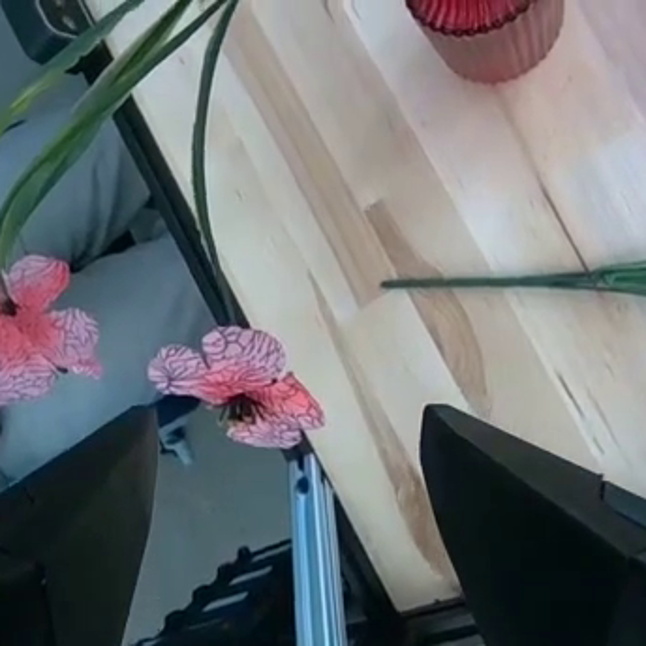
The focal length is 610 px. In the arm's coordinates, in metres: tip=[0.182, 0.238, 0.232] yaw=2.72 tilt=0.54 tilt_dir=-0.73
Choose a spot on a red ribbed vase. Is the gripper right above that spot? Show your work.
Red ribbed vase: at (494, 36)
Where the gripper would land: (503, 288)
Error right in the picture ≈ -0.002 m
Error up in the picture ≈ 0.107 m
Picture right, in the arm's axes = (cos(yaw), sin(yaw)) = (cos(2.72), sin(2.72)) = (-0.912, 0.409)
Picture up, in the arm's axes = (-sin(yaw), cos(yaw)) = (-0.409, -0.912)
Move = error right × picture right + error up × picture up = -0.002 × (-0.912, 0.409) + 0.107 × (-0.409, -0.912) = (-0.042, -0.098) m
New position = tip + move = (0.182, 0.238) + (-0.042, -0.098) = (0.140, 0.140) m
Length of the move = √((-0.042)² + (-0.098)²) = 0.107 m
Lined up (within 0.02 m)? 0.107 ≥ 0.02, so no
